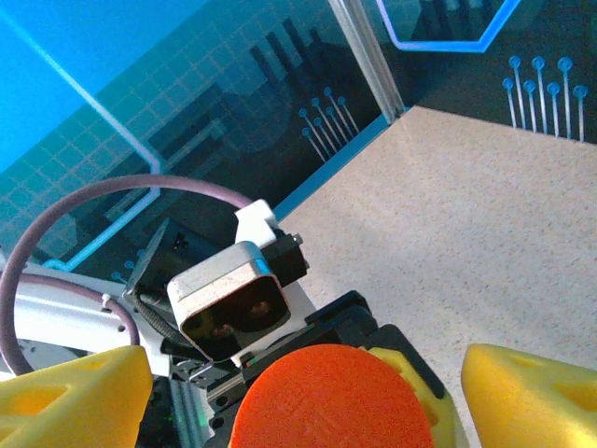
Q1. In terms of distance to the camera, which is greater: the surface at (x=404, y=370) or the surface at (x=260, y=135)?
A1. the surface at (x=260, y=135)

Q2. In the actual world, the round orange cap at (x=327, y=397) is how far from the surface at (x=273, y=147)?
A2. 761 mm

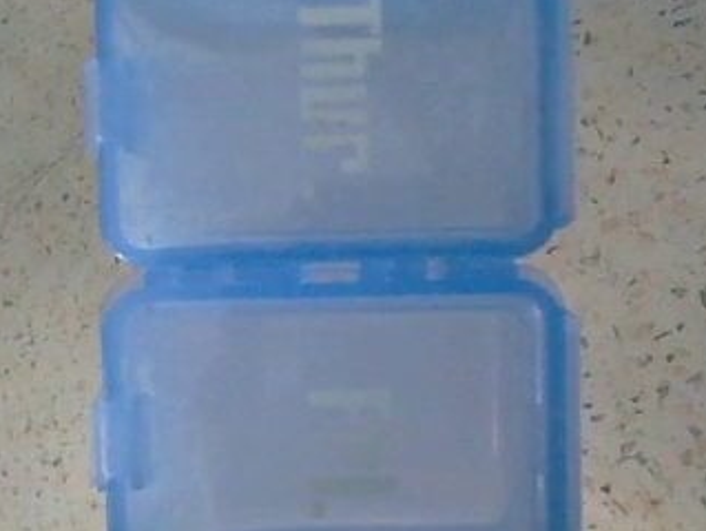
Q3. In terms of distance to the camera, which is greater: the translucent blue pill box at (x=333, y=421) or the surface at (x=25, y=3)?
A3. the surface at (x=25, y=3)

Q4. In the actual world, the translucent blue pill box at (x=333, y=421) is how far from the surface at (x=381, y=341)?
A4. 8 mm

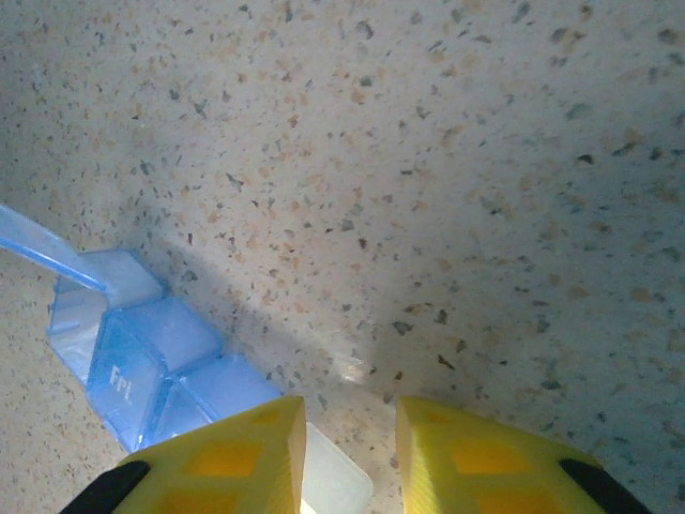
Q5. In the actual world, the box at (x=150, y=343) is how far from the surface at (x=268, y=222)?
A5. 44 mm

